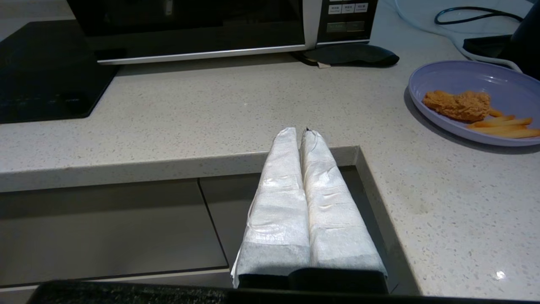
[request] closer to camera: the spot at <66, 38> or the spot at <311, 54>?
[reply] spot at <311, 54>
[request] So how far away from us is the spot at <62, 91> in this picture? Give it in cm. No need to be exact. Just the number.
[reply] 48
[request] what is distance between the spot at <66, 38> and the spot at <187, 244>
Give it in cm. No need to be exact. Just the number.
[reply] 54
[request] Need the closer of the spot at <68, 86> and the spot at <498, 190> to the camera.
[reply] spot at <498, 190>
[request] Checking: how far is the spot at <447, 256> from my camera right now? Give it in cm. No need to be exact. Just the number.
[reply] 25
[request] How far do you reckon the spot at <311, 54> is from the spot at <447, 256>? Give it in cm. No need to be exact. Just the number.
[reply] 38
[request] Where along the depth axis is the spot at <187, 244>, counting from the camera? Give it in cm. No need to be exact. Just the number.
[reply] 52
